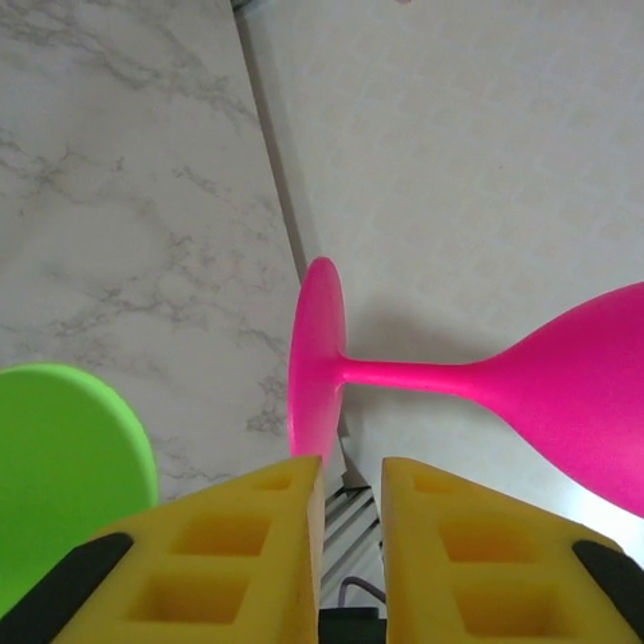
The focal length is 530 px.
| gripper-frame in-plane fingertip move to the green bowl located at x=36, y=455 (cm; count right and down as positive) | [-10.5, 5.1] |
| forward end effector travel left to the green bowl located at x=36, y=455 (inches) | 2.2 |
